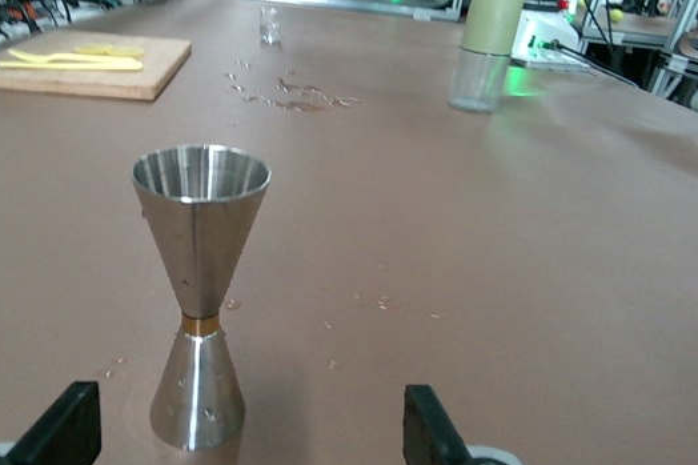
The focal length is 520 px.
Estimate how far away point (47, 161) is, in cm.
44.7
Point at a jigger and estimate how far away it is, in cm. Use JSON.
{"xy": [200, 287], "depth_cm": 18.6}
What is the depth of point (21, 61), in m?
0.66
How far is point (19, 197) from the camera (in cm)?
38.3
